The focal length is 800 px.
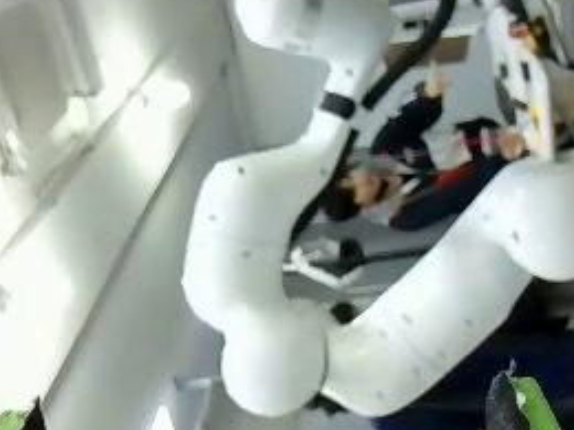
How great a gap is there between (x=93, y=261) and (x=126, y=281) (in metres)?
0.338

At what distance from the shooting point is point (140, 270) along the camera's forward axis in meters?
3.839

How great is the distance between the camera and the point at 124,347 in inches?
139.42

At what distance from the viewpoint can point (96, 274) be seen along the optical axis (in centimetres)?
335.0

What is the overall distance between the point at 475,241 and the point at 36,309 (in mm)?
2326

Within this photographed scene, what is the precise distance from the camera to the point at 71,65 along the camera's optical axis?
337.9cm

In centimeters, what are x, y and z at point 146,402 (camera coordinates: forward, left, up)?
(365.8, 64.9, -87.9)

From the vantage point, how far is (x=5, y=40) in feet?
9.487

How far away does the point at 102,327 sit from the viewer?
3.353 m

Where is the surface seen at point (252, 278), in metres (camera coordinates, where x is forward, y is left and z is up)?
(0.798, 0.034, -0.064)

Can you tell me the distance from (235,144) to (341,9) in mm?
4893

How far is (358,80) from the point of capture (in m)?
0.870

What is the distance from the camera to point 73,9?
3414mm

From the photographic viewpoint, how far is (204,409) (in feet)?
12.996

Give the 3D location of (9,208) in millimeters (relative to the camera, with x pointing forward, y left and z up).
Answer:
(2778, 994, 22)
